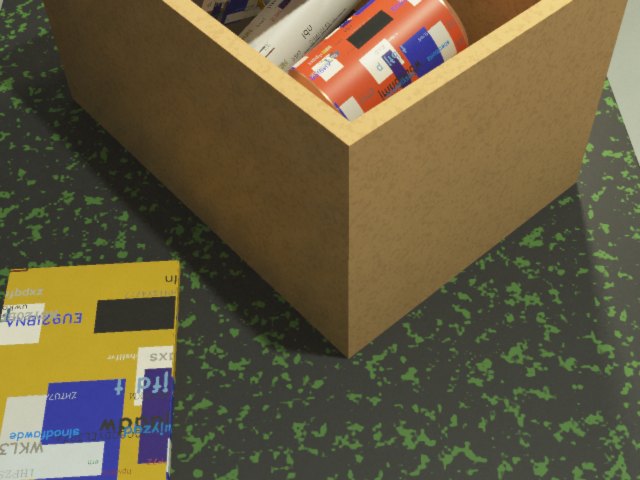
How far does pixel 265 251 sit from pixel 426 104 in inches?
8.03

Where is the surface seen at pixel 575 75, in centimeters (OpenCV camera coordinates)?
(18.0, -11.6, 65.8)

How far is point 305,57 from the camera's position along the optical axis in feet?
2.058

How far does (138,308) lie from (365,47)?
26.1 cm

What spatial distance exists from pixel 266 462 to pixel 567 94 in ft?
1.097

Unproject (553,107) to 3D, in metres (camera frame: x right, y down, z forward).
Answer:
(0.166, -0.094, 0.665)

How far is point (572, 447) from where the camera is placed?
0.635m

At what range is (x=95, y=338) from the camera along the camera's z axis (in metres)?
0.687

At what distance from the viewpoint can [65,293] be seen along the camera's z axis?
71.4 cm

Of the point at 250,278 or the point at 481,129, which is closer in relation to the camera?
the point at 481,129

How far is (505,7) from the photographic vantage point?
721mm

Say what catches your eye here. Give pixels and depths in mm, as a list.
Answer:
- can (380,53): 609 mm

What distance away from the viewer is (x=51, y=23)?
2.613ft

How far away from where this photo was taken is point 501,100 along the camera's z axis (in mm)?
604

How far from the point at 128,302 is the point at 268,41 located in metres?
0.229

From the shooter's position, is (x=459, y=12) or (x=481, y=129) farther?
(x=459, y=12)

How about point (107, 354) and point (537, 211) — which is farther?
point (537, 211)

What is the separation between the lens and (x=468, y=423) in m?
0.648
